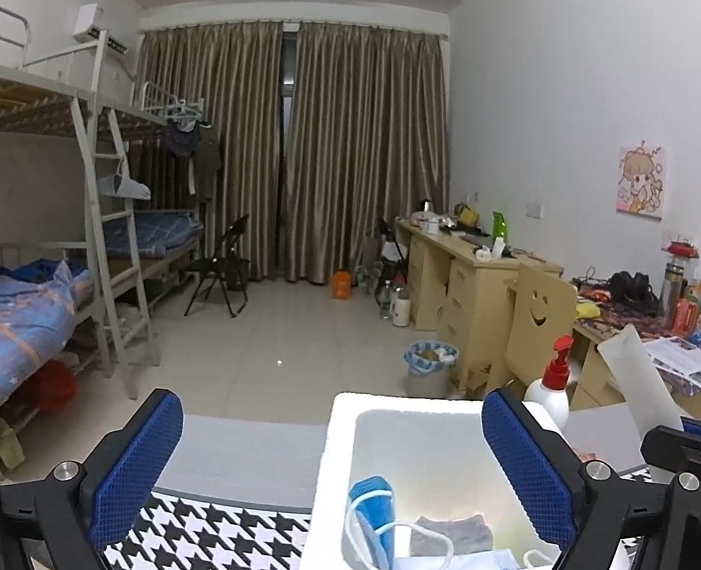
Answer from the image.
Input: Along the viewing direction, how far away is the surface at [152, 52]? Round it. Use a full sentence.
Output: The surface at [152, 52] is at a depth of 301cm.
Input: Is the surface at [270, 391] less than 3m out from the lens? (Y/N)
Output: Y
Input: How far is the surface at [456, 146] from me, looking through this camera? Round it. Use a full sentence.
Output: From the viewpoint of this photo, the surface at [456, 146] is 339cm away.
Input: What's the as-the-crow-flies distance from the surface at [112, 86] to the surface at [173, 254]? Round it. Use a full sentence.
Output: Measured in 3D, the distance from the surface at [112, 86] to the surface at [173, 254] is 190cm.
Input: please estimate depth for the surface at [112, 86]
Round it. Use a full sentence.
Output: The estimated depth of the surface at [112, 86] from the camera is 272cm.
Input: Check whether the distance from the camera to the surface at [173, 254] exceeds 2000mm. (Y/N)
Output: Y
